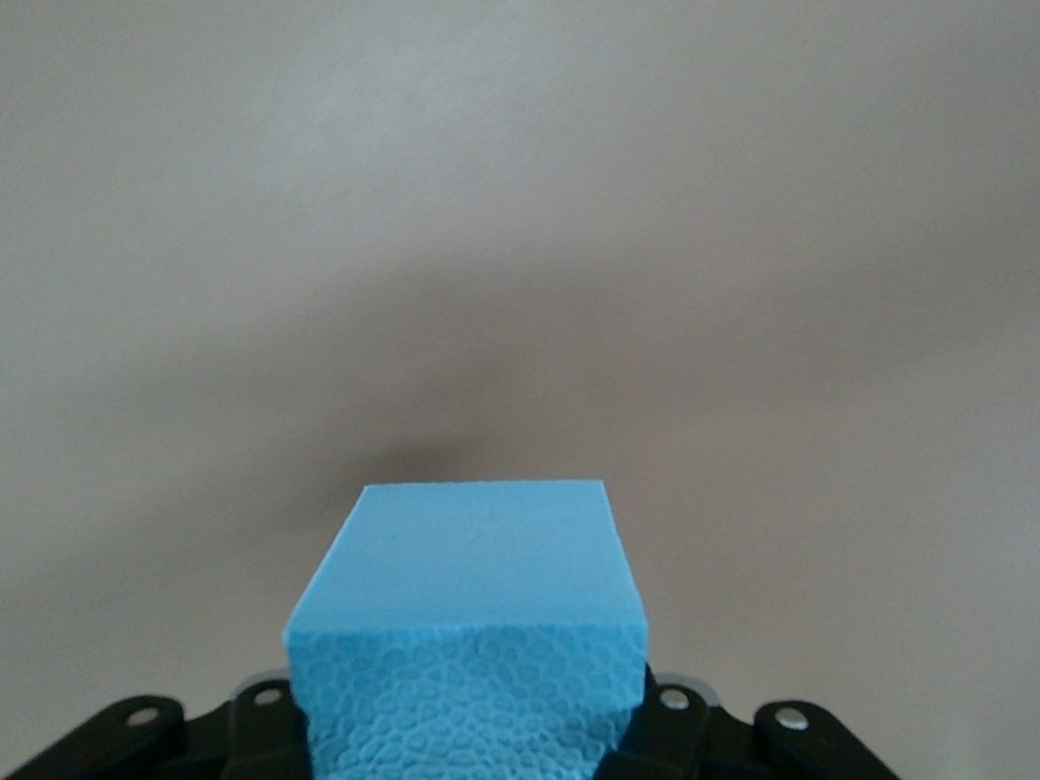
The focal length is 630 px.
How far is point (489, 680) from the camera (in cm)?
10.1
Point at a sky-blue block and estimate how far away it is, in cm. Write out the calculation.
Position in the image: (467, 626)
Edges: (285, 630), (645, 630)
Size in the image = 645 - 285 = 360 px
Real size ≈ 5.7 cm
Depth = focal length * real size / size in the image = 630 * 5.7 / 360 = 10.0 cm
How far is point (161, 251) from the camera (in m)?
0.258
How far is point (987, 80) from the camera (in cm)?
29.6
